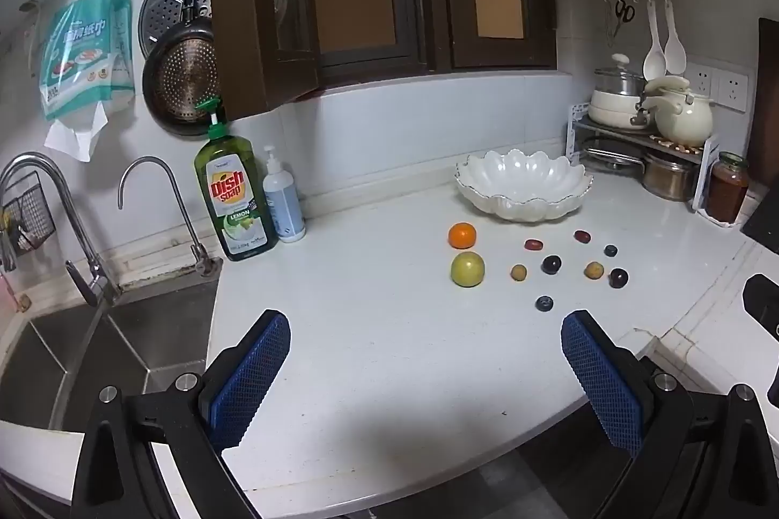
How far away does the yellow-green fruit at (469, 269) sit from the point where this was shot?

440 millimetres or so.

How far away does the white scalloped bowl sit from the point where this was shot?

721 millimetres or so.

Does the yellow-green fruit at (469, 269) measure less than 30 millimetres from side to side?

no

